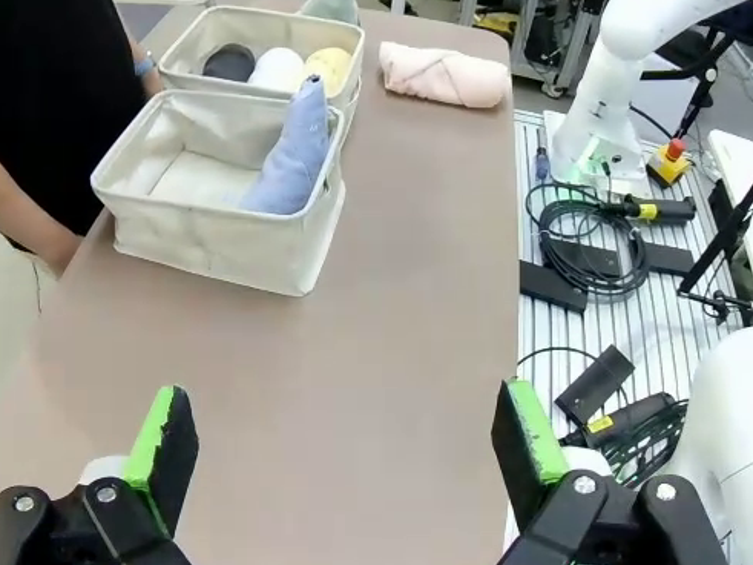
<question>Looking at this picture, how long is the pink towel?
(A) 238 mm
(B) 886 mm
(C) 369 mm
(D) 571 mm</question>
<answer>(A)</answer>
<question>From this vantage point, how far off is the pink towel?
(A) 144 mm
(B) 268 mm
(C) 929 mm
(D) 499 mm</question>
<answer>(C)</answer>
